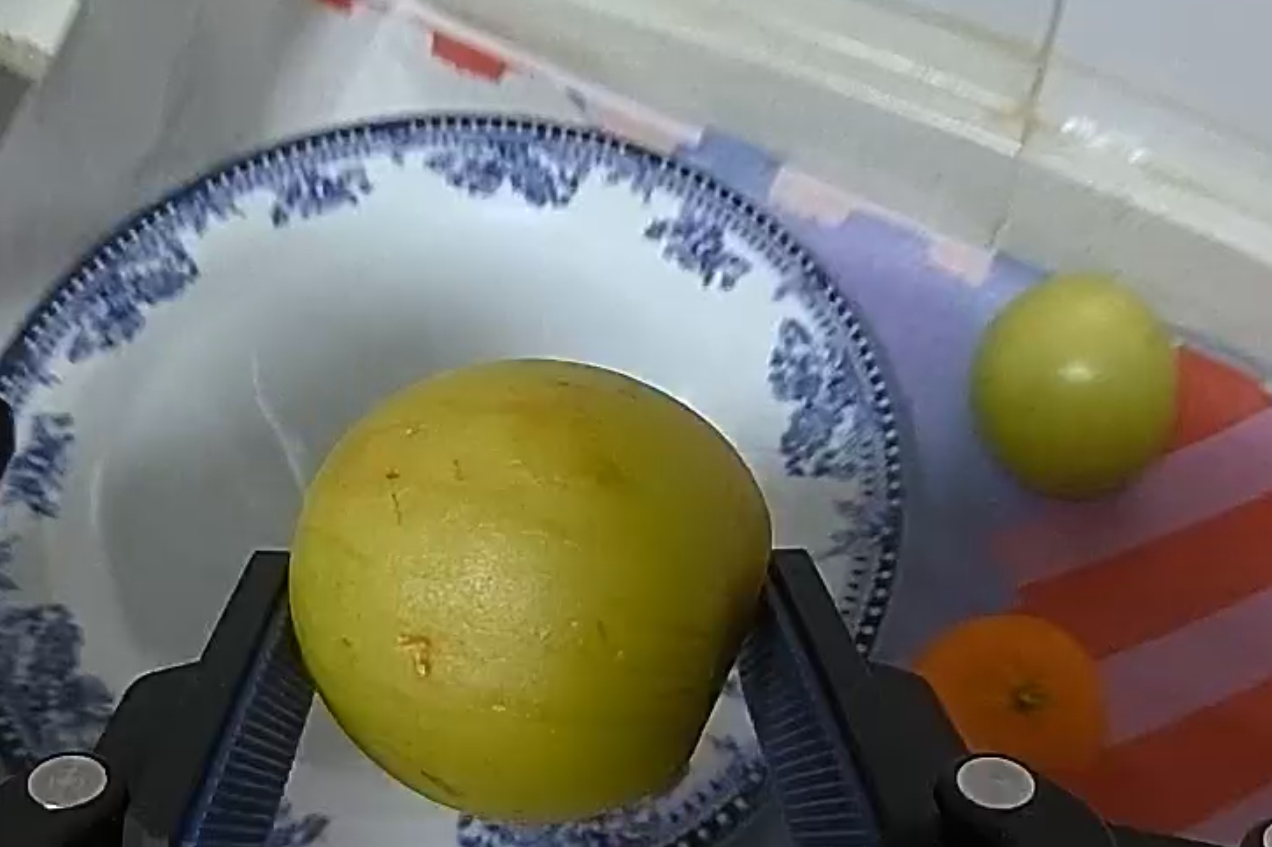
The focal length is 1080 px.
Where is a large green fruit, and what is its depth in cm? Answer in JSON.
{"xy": [527, 569], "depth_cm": 9.0}
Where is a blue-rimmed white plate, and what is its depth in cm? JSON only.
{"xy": [206, 355], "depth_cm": 26.5}
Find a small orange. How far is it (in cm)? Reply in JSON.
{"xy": [1014, 681], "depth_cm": 16.4}
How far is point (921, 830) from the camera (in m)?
0.07
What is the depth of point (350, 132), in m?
0.30
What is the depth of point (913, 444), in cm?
23.4
